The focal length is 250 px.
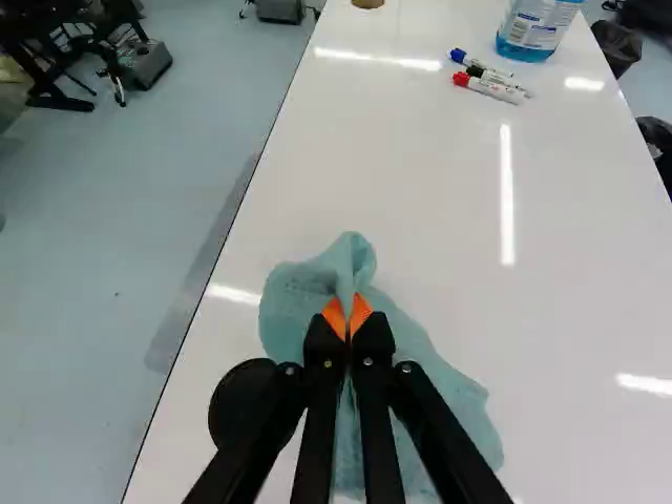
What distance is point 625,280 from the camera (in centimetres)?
29.3

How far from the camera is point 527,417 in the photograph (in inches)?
9.41

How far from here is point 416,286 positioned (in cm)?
29.4

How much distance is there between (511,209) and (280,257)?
0.31 meters

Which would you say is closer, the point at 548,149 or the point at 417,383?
the point at 417,383

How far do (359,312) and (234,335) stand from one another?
0.616 ft

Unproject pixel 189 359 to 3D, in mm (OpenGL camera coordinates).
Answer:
(-166, -102, -263)

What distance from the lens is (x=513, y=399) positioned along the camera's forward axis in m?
0.25

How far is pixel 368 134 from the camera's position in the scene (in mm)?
392

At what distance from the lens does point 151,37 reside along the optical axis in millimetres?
1923

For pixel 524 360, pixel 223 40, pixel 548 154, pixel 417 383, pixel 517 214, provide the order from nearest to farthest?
pixel 417 383 < pixel 524 360 < pixel 517 214 < pixel 548 154 < pixel 223 40

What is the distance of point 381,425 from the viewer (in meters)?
0.10

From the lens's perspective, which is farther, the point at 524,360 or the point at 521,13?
the point at 521,13

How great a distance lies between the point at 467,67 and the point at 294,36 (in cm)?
208.0

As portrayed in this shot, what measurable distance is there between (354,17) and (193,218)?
1.08 metres

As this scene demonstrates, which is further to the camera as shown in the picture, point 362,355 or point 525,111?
point 525,111

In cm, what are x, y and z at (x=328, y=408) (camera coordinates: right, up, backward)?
(-0.8, -6.1, -10.4)

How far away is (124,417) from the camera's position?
89.0 cm

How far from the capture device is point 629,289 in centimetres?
28.9

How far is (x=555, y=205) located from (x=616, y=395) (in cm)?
23.2

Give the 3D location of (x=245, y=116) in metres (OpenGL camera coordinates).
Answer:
(-0.619, 0.899, -1.520)

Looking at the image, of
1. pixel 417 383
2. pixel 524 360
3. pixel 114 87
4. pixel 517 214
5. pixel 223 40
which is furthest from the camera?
pixel 223 40

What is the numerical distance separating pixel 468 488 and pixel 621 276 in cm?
37.0
